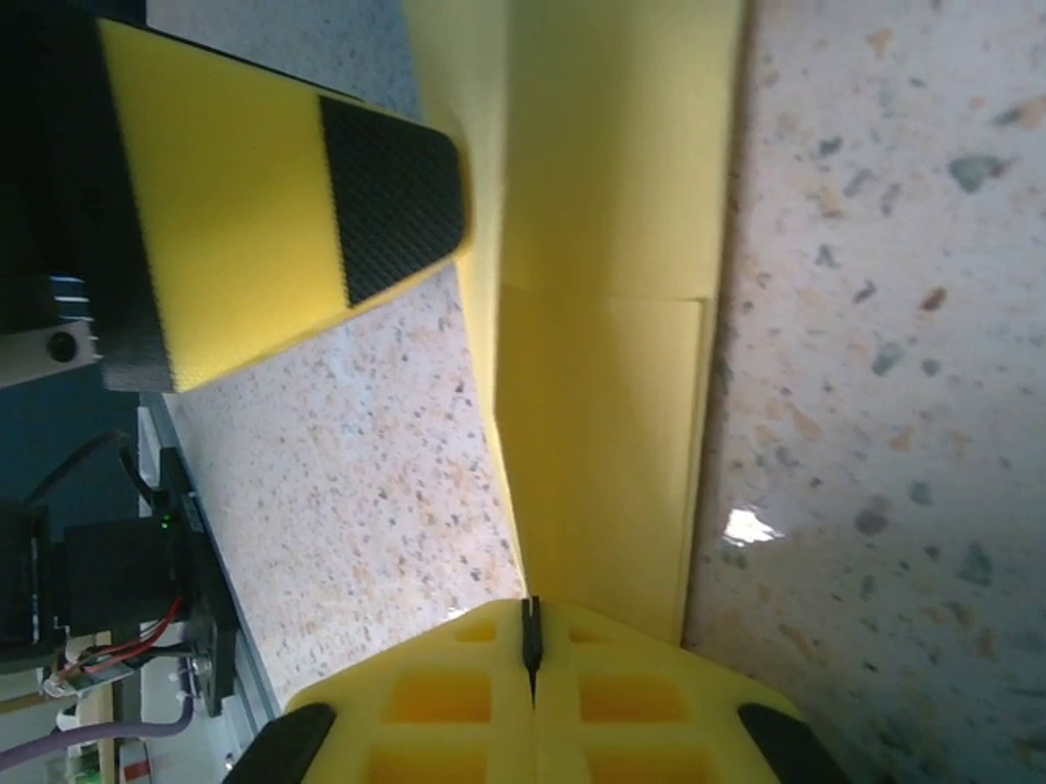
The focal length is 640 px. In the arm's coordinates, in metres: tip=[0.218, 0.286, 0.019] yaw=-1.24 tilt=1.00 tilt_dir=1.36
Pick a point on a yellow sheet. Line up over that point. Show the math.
Yellow sheet: pixel (585, 106)
Going straight down, the gripper lands at: (599, 616)
Offset right in the picture ≈ 0.008 m (measured in the arm's xy plane; from this camera angle, the point appears left of the landing spot)
Offset up in the picture ≈ 0.076 m
Picture right, in the arm's axes = (cos(yaw), sin(yaw)) = (cos(-1.24), sin(-1.24)) = (0.325, -0.946)
Picture up, in the arm's axes = (-sin(yaw), cos(yaw)) = (0.946, 0.325)
Move = offset right * picture right + offset up * picture up = 0.008 * (0.325, -0.946) + 0.076 * (0.946, 0.325) = (0.074, 0.017) m
New position = tip + move = (0.218, 0.286) + (0.074, 0.017) = (0.292, 0.303) m
Distance to move = sqrt(0.074^2 + 0.017^2) = 0.076 m
Lined up before moving (within 0.02 m)? 0.076 >= 0.02, so no
